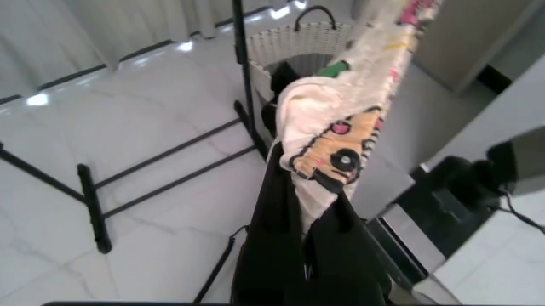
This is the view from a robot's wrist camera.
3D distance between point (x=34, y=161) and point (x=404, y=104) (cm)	175
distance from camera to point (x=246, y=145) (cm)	125
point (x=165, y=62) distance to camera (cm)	150
